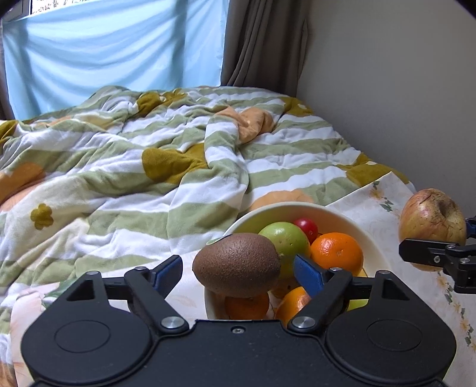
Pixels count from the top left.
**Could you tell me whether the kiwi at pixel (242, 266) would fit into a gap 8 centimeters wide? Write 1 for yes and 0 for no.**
1

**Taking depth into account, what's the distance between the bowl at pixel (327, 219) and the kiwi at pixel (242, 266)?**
14 centimeters

